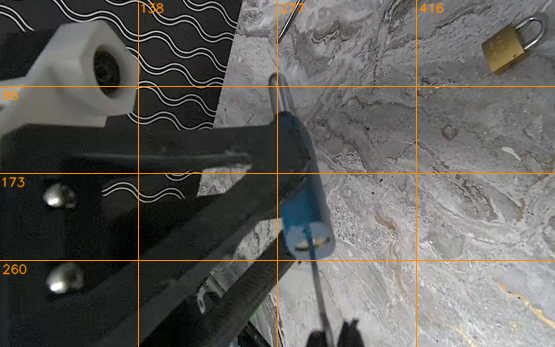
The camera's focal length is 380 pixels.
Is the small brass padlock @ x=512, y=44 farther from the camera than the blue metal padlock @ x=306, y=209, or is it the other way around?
small brass padlock

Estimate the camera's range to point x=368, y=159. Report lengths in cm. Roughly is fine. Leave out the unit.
35

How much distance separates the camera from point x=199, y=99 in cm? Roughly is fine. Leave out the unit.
72

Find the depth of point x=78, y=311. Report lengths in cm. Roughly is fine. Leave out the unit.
9

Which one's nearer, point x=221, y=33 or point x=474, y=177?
point x=474, y=177

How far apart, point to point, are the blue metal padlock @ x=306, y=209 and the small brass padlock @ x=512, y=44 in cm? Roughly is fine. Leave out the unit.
21

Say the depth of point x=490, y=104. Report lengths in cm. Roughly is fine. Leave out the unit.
25

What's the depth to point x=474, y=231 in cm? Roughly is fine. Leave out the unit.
25

